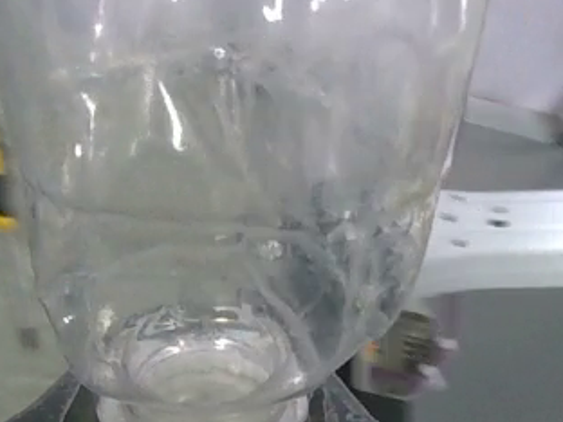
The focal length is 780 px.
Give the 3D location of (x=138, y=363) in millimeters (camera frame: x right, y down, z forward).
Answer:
(-18, 19, 95)

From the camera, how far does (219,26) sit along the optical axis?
3.14 inches

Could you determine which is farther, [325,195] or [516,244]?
[516,244]

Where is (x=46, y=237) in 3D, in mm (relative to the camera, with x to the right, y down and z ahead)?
(-28, 3, 91)

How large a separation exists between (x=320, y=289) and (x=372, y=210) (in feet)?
0.04

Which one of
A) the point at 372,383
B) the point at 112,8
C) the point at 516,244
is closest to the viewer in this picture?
the point at 112,8

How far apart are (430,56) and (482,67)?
71.2 centimetres

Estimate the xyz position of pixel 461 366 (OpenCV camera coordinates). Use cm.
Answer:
(14.3, 12.5, 62.1)

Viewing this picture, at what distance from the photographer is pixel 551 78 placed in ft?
2.53

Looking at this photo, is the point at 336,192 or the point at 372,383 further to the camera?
the point at 372,383

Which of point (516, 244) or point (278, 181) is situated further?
point (516, 244)

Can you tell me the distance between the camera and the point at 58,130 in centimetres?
8.5

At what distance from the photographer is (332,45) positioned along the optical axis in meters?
0.08

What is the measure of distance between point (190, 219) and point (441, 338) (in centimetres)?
56.4

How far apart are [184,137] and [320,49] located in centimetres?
1.7

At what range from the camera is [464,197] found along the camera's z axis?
48.5 cm

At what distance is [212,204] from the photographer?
0.09m

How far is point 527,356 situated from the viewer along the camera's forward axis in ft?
2.11

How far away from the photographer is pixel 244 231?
8.9 centimetres

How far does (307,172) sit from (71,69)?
28 mm

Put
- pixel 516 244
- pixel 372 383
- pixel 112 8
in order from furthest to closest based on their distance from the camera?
pixel 372 383
pixel 516 244
pixel 112 8

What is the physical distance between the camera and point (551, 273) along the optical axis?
476 mm
